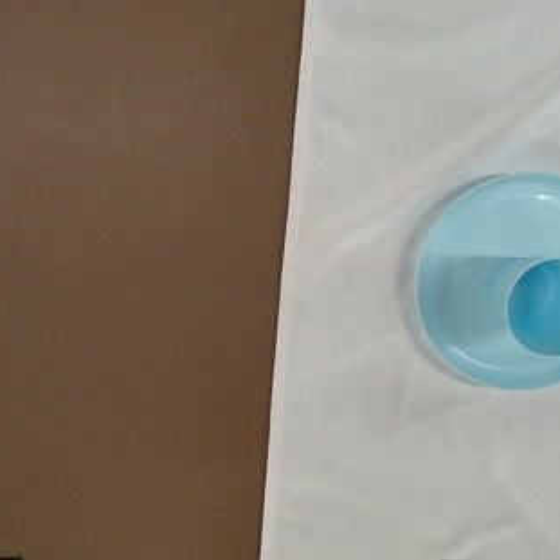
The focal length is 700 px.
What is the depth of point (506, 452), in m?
0.63
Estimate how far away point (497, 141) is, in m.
0.57
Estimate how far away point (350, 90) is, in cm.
57.0
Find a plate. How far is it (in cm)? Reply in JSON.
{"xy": [515, 213], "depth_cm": 58.4}
